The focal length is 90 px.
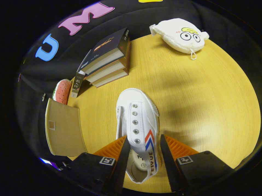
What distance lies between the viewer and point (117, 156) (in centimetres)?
7.9

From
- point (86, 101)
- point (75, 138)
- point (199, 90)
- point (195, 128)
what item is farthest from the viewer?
point (86, 101)

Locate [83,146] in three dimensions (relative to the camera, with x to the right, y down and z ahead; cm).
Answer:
(-22.2, 23.4, 29.8)

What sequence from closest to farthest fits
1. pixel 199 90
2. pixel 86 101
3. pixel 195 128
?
pixel 195 128, pixel 199 90, pixel 86 101

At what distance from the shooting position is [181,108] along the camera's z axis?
17.4 centimetres

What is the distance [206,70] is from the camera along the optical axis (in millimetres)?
165

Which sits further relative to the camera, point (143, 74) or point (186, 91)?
point (143, 74)

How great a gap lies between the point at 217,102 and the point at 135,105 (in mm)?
184

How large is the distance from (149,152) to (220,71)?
0.922 ft

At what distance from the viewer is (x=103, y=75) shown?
0.995 feet

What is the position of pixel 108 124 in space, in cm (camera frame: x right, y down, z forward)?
(-7.5, 9.8, 27.1)

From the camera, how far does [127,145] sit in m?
0.120

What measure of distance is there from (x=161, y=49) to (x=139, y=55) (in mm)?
90

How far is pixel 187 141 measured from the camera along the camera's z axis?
0.138 metres

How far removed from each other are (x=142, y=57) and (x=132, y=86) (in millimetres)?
144

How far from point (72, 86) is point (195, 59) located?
0.502 metres

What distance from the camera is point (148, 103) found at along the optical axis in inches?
7.10

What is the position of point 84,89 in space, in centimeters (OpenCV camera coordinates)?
(-26.3, -5.6, 45.7)

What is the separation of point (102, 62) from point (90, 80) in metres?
0.114

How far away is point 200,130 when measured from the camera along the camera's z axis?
5.19 inches

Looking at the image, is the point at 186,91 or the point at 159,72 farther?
the point at 159,72

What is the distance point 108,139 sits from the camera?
252 millimetres

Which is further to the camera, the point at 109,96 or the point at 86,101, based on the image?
the point at 86,101
